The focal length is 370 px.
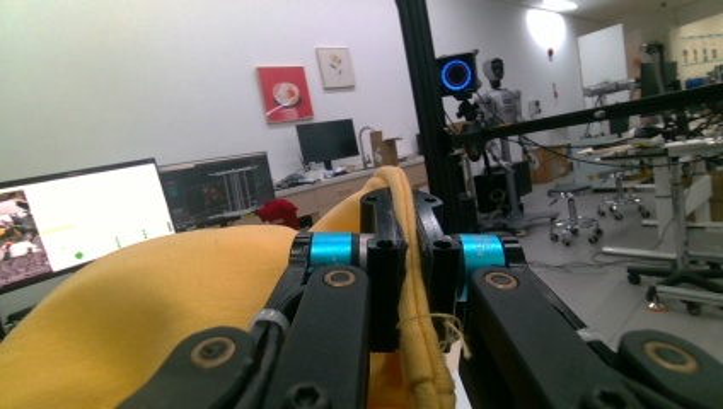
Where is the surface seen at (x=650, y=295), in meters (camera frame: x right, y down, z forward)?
(1.421, 0.452, 1.808)

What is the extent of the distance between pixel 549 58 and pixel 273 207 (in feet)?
18.497

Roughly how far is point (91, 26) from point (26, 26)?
34.2cm

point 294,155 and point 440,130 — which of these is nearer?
point 440,130

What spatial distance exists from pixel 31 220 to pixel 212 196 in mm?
668

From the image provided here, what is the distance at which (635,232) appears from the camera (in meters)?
2.753

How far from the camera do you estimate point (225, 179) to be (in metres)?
1.759

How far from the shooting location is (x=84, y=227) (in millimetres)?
1393

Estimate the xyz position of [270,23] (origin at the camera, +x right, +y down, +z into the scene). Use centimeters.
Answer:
(-83.9, -165.7, 337.0)

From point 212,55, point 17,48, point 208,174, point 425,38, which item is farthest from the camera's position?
point 212,55

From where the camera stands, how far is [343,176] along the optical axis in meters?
3.203

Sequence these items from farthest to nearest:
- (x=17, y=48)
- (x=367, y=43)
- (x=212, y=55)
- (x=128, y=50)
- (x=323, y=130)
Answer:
(x=367, y=43) → (x=323, y=130) → (x=212, y=55) → (x=128, y=50) → (x=17, y=48)

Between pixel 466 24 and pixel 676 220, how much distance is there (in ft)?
12.004

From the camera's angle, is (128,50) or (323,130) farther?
(323,130)

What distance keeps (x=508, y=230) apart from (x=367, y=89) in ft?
6.789

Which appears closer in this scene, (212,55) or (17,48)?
(17,48)

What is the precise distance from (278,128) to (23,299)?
2153 millimetres

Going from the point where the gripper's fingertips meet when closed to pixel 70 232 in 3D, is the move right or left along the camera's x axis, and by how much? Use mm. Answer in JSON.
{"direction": "left", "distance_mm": 1091}

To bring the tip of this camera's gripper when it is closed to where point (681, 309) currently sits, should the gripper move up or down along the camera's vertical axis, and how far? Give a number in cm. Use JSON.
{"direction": "down", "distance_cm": 48.9}

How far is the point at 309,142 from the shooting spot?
338.4cm

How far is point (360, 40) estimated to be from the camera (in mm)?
3982

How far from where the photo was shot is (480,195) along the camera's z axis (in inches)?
149.11

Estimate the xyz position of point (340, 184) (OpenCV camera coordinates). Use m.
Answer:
(-0.182, -0.160, 3.096)

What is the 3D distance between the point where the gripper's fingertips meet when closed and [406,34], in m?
1.441

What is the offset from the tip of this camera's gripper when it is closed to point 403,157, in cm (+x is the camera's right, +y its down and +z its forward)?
(42.2, -49.4, 377.0)

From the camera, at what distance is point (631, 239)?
2.644m

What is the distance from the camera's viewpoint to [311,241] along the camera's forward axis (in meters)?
0.090
